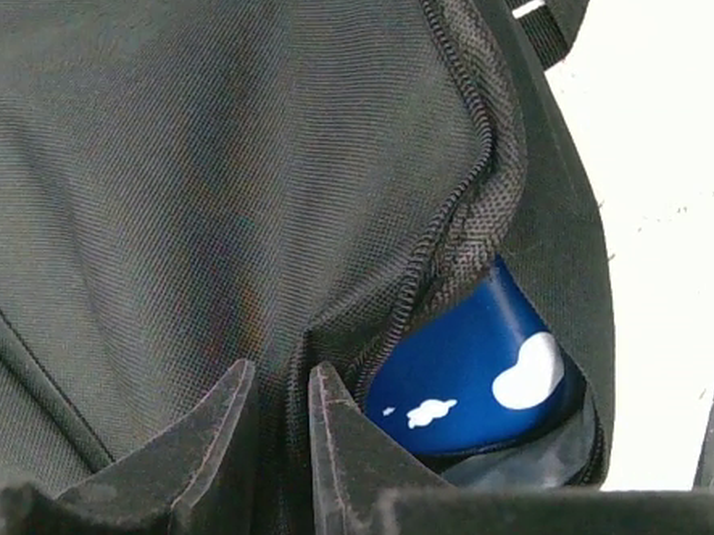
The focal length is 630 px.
**Question:** Looking at the image, is the bag located at column 124, row 149 situated on the gripper's left or right?
**Answer:** left

**Question:** What advance is still needed to bring the fingertips level with the bag located at column 124, row 149, in millimetres? Number only.
**Answer:** 75

